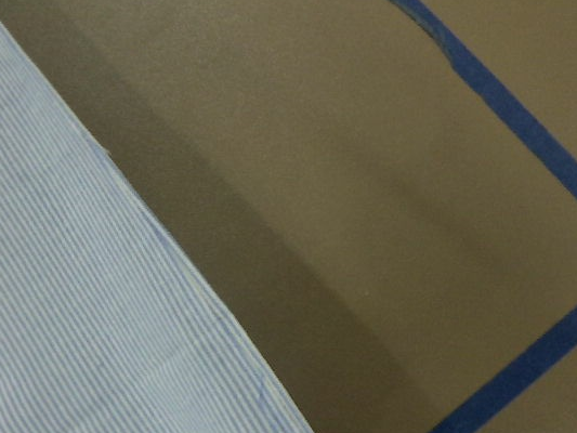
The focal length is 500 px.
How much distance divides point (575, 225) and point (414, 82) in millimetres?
80

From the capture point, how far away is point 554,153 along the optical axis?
189 millimetres

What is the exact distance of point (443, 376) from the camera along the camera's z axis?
0.585 ft

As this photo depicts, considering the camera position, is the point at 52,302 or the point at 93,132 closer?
the point at 52,302

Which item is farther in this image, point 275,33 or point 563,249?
point 275,33

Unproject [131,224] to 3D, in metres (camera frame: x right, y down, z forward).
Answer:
(-0.060, 0.003, 0.191)

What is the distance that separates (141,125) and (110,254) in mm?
55

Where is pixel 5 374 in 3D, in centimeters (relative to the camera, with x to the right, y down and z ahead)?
(-10.1, 5.6, 17.8)

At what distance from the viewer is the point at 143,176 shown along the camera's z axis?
200mm

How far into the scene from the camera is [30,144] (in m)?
0.199

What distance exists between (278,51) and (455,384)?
0.145 meters

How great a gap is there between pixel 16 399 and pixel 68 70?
13.1 cm

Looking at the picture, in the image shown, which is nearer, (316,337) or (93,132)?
(316,337)

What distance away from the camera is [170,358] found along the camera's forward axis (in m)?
0.174

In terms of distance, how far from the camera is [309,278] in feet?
0.619

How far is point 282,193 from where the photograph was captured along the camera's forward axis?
195 mm

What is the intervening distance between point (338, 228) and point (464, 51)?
86 millimetres

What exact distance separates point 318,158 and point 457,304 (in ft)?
0.247

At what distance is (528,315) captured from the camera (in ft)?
0.589

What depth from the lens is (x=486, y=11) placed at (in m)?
0.201

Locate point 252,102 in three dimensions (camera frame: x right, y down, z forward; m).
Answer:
(-0.014, -0.046, 0.202)
